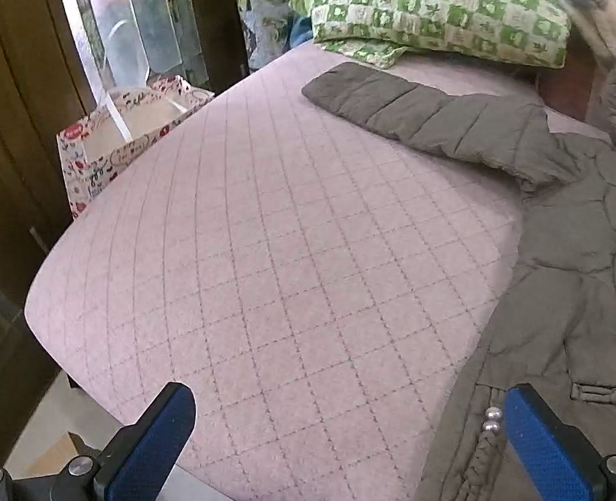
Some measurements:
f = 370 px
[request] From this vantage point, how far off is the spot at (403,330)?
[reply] 0.275 meters.
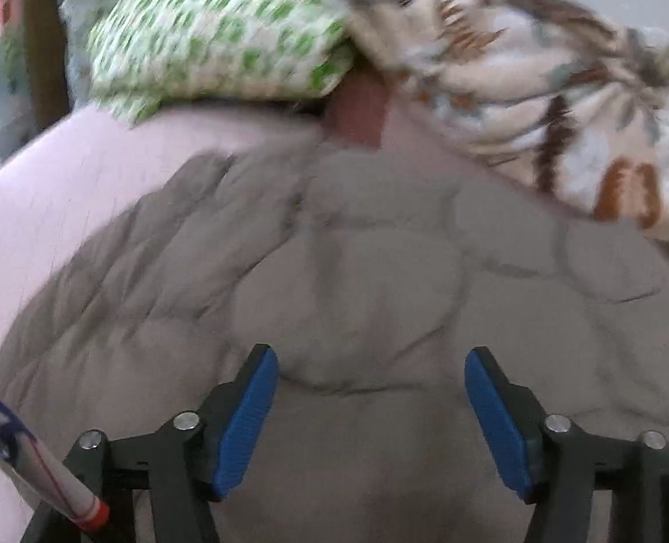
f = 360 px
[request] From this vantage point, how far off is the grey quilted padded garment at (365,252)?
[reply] 0.173 meters.
